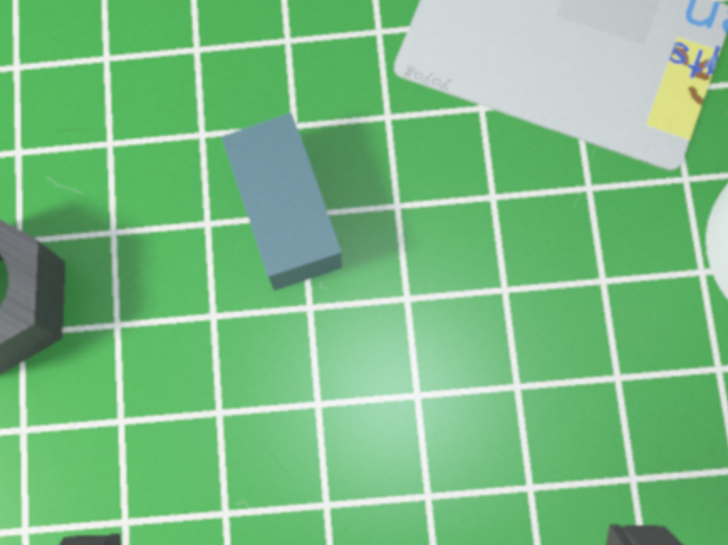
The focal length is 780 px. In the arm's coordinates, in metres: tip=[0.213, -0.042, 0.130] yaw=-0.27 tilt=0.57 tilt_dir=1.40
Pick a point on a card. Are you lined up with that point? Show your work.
Card: pixel (567, 47)
Going straight down, the gripper lands at: (360, 519)
Error right in the picture ≈ 0.063 m
Error up in the picture ≈ 0.134 m
Picture right, in the arm's axes = (cos(yaw), sin(yaw)) = (cos(-0.27), sin(-0.27)) = (0.964, -0.267)
Picture up, in the arm's axes = (-sin(yaw), cos(yaw)) = (0.267, 0.964)
Move = error right × picture right + error up × picture up = 0.063 × (0.964, -0.267) + 0.134 × (0.267, 0.964) = (0.097, 0.112) m
New position = tip + move = (0.213, -0.042) + (0.097, 0.112) = (0.310, 0.070) m
Distance to move = √(0.097² + 0.112²) = 0.148 m
Lined up (within 0.02 m)? 0.148 ≥ 0.02, so no
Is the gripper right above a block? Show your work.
Block: pixel (282, 202)
Going straight down, the gripper lands at: (360, 519)
Error right in the picture ≈ -0.019 m
Error up in the picture ≈ 0.083 m
Picture right, in the arm's axes = (cos(yaw), sin(yaw)) = (cos(-0.27), sin(-0.27)) = (0.964, -0.267)
Picture up, in the arm's axes = (-sin(yaw), cos(yaw)) = (0.267, 0.964)
Move = error right × picture right + error up × picture up = -0.019 × (0.964, -0.267) + 0.083 × (0.267, 0.964) = (0.004, 0.085) m
New position = tip + move = (0.213, -0.042) + (0.004, 0.085) = (0.217, 0.043) m
Distance to move = √(0.004² + 0.085²) = 0.085 m
Lined up (within 0.02 m)? 0.085 ≥ 0.02, so no
